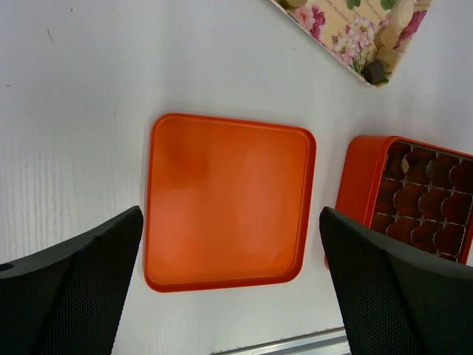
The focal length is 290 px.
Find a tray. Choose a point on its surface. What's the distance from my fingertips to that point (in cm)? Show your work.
Where the fingertips would meet: pixel (230, 214), depth ≈ 14.9 cm
Tray: pixel (230, 180), depth ≈ 31.8 cm
Forward = object depth − fingertip depth = 31.8 − 14.9 = 16.9 cm
Right of the fingertips ≈ -0.3 cm
Down from the fingertips ≈ -1.6 cm
Straight-line distance = √(forward² + right² + down²) = √(16.9² + (-0.3)² + (-1.6)²) = 17.0 cm
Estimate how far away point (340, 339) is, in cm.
40.8
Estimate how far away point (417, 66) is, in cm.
38.2
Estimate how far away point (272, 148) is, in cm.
32.8
